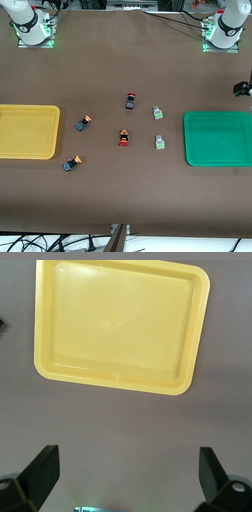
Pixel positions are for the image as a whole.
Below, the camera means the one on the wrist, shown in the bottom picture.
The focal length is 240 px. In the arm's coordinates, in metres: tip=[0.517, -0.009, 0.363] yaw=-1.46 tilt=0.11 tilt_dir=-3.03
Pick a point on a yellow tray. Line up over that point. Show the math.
Yellow tray: at (109, 382)
Spot straight below the gripper: (140, 354)
Gap right in the image: about -0.068 m
Gap up in the image: about -0.057 m
Image right, in the arm's axes = (cos(yaw), sin(yaw)) = (cos(-1.46), sin(-1.46)) = (0.111, -0.994)
Image up, in the arm's axes = (-sin(yaw), cos(yaw)) = (0.994, 0.111)
Move = gap right * image right + gap up * image up = -0.068 * (0.111, -0.994) + (-0.057) * (0.994, 0.111) = (-0.064, 0.061) m
New position = tip + move = (0.517, -0.009) + (-0.064, 0.061) = (0.453, 0.052) m
Length of the move = sqrt((-0.064)^2 + 0.061^2) = 0.088 m
Lined up already (within 0.02 m)? 0.088 >= 0.02, so no
